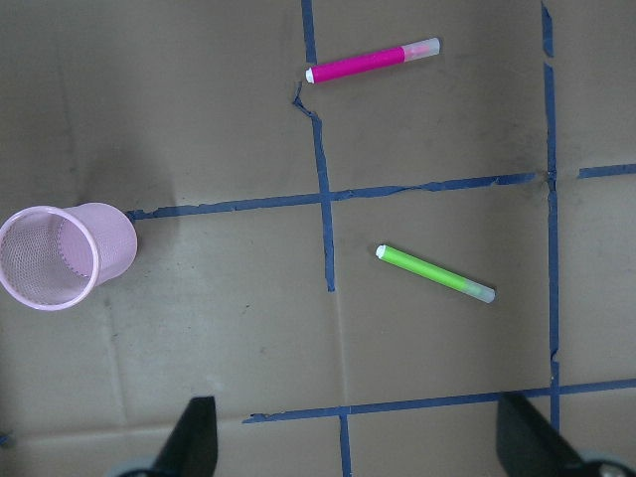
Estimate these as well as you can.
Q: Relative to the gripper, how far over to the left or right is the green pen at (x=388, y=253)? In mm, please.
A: 58 millimetres right.
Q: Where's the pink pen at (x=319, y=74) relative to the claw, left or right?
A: Left.
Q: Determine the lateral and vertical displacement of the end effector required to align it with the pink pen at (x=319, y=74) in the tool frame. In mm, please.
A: 14 millimetres left, 193 millimetres up.
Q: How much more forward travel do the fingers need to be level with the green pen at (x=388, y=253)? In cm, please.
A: 32.2 centimetres.
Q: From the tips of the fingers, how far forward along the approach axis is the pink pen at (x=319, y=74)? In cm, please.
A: 31.4 centimetres.
